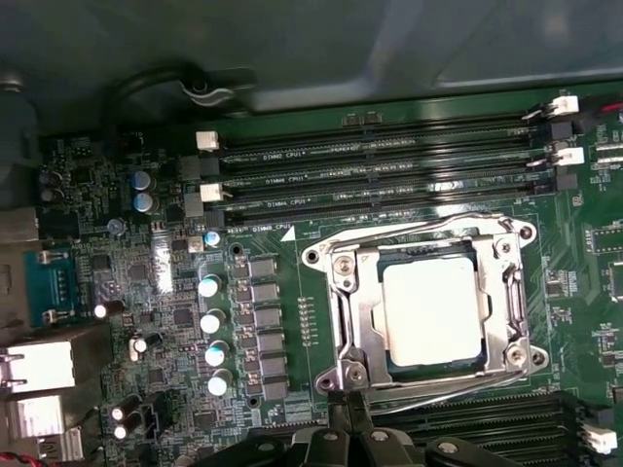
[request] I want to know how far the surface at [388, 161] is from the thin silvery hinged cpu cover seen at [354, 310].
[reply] 6.5 centimetres
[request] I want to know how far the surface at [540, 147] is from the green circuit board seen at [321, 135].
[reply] 9.2 centimetres
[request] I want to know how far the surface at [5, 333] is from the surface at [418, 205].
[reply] 16.7 centimetres
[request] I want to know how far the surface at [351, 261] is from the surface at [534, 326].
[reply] 8.8 centimetres
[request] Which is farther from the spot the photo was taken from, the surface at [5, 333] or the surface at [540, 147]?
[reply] the surface at [540, 147]
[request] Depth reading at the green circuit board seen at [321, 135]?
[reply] 16.4 centimetres
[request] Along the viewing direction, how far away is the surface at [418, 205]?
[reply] 16.5 centimetres
